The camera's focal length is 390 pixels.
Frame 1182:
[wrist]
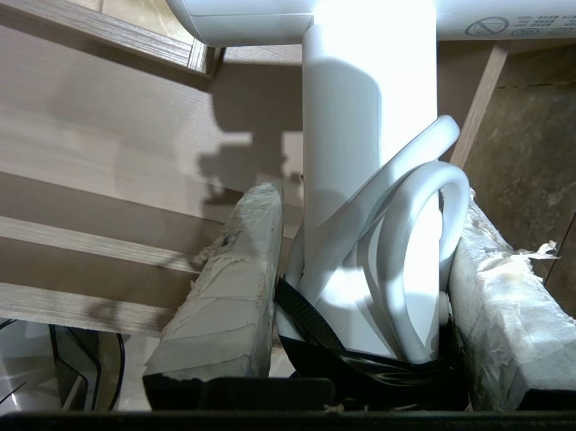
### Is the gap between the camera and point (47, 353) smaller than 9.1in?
no

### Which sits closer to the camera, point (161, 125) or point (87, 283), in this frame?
point (87, 283)

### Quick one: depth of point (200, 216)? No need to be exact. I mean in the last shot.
19in

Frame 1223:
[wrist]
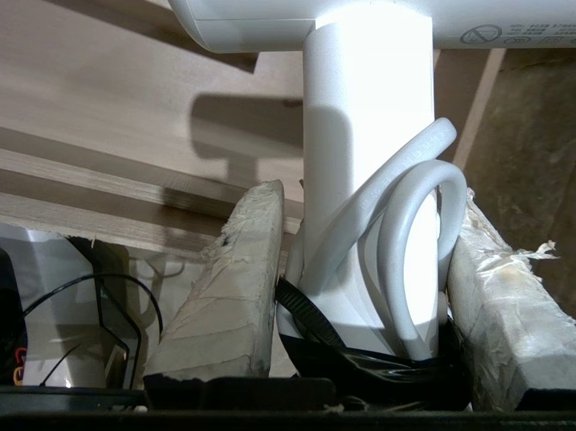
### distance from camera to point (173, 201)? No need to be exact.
16in

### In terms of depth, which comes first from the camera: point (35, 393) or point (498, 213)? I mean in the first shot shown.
point (498, 213)

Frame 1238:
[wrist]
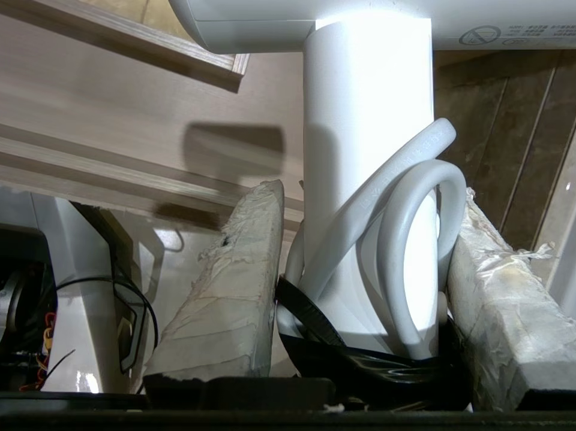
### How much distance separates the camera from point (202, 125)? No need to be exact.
25in

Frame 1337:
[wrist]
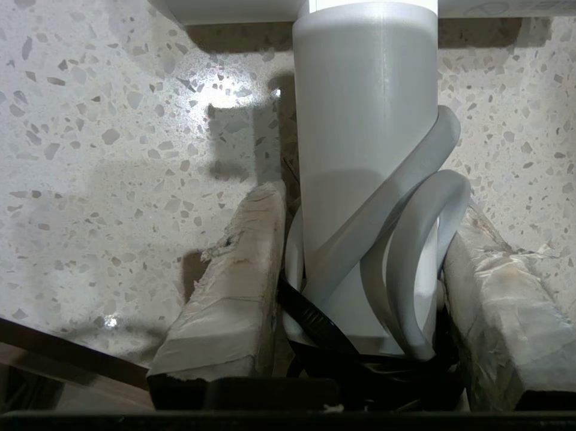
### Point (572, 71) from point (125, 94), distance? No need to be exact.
7in

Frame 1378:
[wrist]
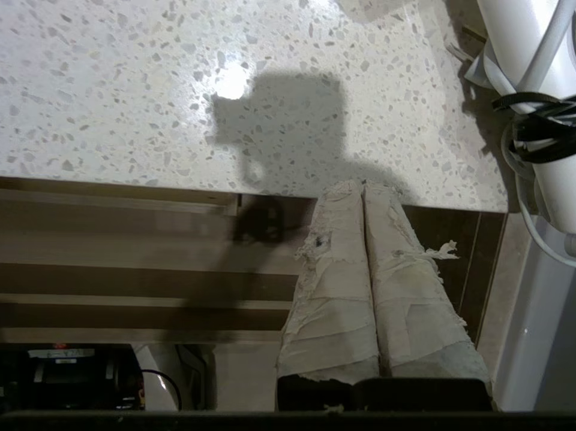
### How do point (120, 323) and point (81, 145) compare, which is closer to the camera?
point (81, 145)

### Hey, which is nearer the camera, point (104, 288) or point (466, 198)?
point (466, 198)

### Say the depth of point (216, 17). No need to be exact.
8in

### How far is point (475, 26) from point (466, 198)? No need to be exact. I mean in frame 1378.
4in

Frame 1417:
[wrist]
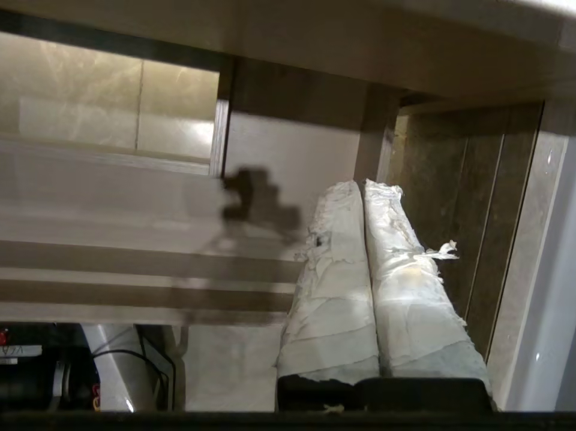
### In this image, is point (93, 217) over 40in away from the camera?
no

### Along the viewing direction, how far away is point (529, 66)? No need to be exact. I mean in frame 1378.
7in

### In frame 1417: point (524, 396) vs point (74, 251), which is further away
point (74, 251)

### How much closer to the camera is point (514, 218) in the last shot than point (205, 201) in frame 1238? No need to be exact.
3in

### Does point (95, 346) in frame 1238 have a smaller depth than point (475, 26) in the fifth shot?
no

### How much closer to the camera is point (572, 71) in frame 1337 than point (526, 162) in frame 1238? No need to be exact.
13in

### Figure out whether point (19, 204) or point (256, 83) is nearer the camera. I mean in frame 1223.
point (19, 204)

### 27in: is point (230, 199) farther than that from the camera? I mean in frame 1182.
no

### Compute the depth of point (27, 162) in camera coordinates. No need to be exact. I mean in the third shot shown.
19in

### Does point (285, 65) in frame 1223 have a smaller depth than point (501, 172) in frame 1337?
no

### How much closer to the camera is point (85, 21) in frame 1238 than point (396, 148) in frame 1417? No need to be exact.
13in

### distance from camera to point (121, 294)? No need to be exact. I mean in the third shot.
28in

